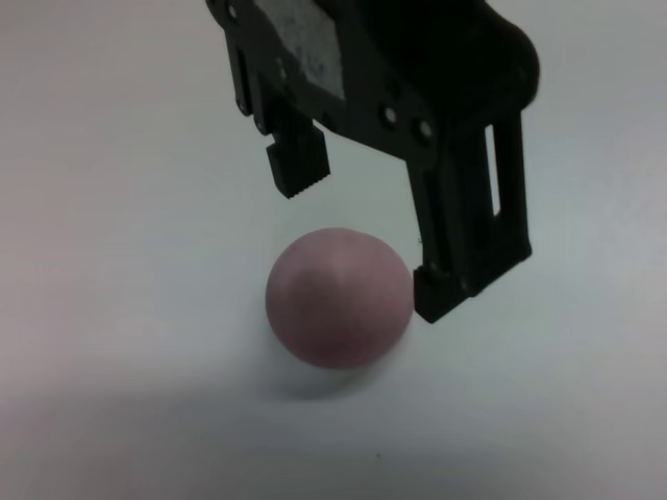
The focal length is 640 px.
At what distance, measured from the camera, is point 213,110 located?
1.372ft

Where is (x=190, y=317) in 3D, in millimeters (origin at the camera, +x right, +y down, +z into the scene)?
(-81, 34, 365)

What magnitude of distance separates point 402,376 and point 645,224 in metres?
0.156

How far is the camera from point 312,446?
0.325m

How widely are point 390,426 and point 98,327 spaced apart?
0.175 meters

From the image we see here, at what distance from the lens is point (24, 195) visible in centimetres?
40.4

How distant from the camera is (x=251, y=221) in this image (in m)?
0.382

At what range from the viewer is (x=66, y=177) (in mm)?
405

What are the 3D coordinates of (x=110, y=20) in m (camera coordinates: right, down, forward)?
(-0.159, -0.170, 0.462)

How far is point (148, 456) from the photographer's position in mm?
335

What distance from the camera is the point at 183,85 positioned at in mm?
429

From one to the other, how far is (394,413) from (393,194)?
0.415 ft

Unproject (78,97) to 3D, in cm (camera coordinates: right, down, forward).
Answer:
(-17.1, -10.8, 43.4)

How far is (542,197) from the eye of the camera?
1.177ft

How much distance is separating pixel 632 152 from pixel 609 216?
0.041 metres

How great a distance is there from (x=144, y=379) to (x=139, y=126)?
0.167 metres

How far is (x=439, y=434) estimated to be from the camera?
12.58 inches

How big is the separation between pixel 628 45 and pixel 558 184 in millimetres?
109
